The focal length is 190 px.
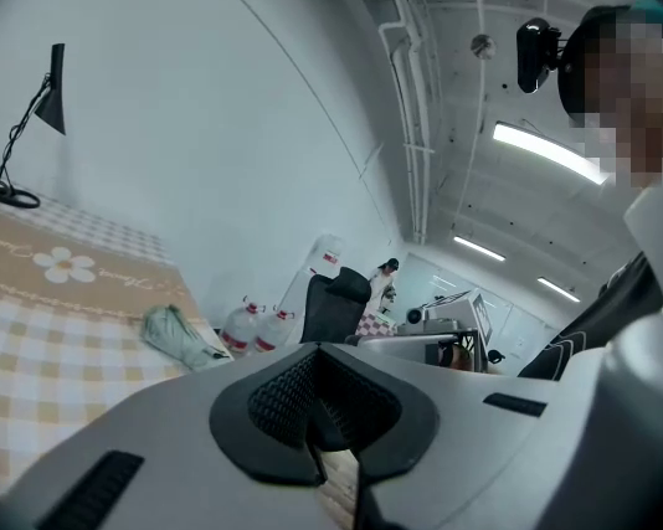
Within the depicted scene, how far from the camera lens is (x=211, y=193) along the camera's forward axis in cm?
95.3

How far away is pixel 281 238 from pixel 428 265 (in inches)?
166.33

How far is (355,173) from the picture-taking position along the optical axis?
6.650ft

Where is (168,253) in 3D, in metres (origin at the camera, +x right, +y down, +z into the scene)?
(-0.736, -0.038, 0.675)

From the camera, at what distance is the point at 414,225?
4.02 metres

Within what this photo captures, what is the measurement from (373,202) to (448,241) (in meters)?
3.08

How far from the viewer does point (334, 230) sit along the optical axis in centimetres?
218.6

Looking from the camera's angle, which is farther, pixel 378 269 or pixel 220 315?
pixel 378 269

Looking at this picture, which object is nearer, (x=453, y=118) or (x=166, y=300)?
(x=166, y=300)

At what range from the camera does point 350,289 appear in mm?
1128

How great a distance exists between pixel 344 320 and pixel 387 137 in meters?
2.48

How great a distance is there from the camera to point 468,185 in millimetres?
3223

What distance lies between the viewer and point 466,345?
0.17 metres

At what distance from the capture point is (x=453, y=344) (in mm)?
169

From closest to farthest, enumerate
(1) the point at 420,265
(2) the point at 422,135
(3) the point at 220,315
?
(3) the point at 220,315 → (2) the point at 422,135 → (1) the point at 420,265

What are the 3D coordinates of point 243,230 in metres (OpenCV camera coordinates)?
(-0.632, -0.247, 1.255)

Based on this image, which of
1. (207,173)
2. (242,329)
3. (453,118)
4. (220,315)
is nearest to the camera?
(207,173)

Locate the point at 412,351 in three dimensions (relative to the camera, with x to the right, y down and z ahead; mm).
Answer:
(68, 73, 146)

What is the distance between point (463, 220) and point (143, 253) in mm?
5459

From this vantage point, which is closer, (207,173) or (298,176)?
(207,173)

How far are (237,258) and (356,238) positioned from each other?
5.959ft

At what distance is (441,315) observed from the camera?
202 mm

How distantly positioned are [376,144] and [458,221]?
3.31 meters
